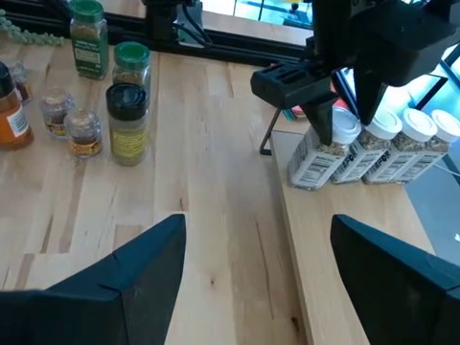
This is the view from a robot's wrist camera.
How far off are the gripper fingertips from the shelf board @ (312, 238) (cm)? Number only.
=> 27
